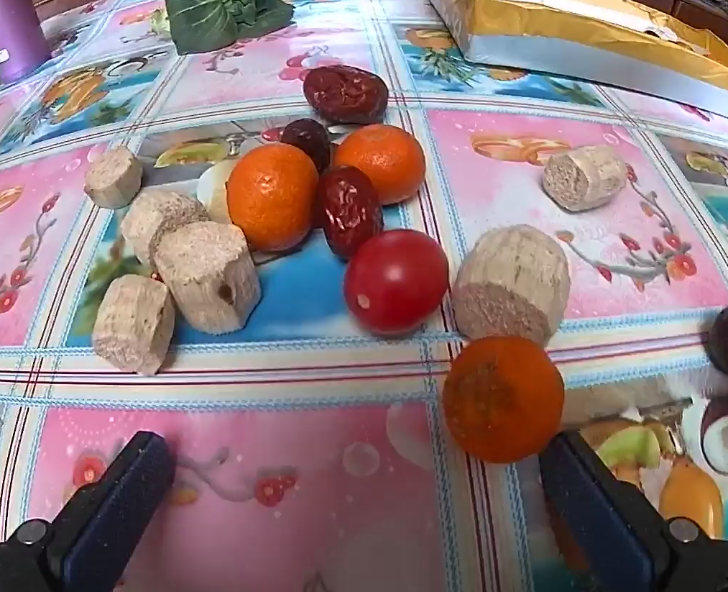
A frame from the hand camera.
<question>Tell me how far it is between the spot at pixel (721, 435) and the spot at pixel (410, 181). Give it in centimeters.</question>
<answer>14.6</answer>
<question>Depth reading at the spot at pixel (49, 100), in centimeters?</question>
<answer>25.5</answer>
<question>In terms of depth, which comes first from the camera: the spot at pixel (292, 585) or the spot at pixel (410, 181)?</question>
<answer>spot at pixel (292, 585)</answer>
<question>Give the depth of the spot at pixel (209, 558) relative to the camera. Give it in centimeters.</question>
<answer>9.3</answer>
